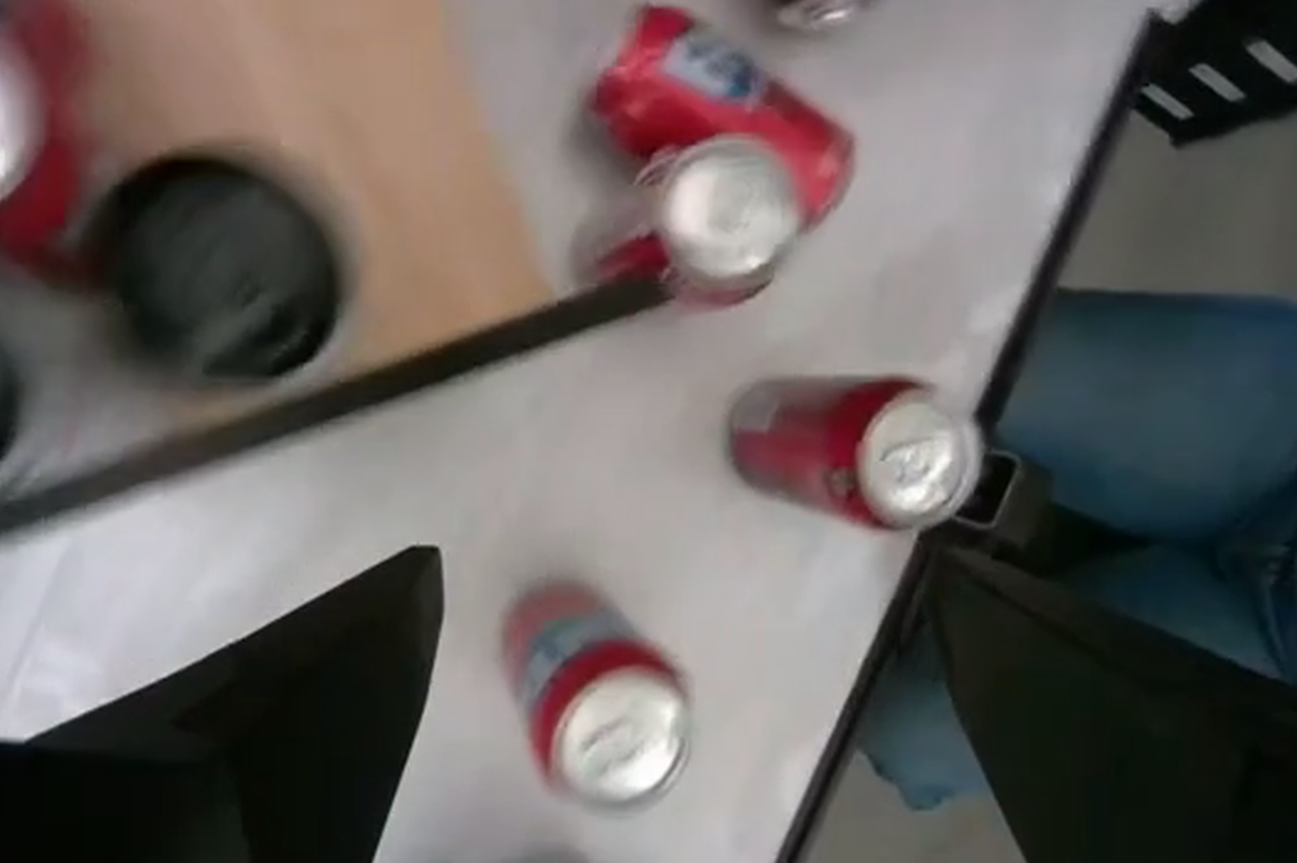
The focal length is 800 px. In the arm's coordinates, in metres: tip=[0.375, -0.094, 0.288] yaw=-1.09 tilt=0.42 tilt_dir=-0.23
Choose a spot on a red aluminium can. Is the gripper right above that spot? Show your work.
Red aluminium can: pixel (600, 689)
Spot straight below the gripper: (457, 460)
Error right in the image ≈ 0.037 m
Error up in the image ≈ -0.074 m
Image right, in the arm's axes = (cos(yaw), sin(yaw)) = (cos(-1.09), sin(-1.09)) = (0.462, -0.887)
Image up, in the arm's axes = (-sin(yaw), cos(yaw)) = (0.887, 0.462)
Move = error right × image right + error up × image up = 0.037 × (0.462, -0.887) + (-0.074) × (0.887, 0.462) = (-0.049, -0.067) m
Goal = tip + move = (0.375, -0.094) + (-0.049, -0.067) = (0.326, -0.161) m
Length of the move = √((-0.049)² + (-0.067)²) = 0.083 m
Lined up (within 0.02 m)? 0.083 ≥ 0.02, so no
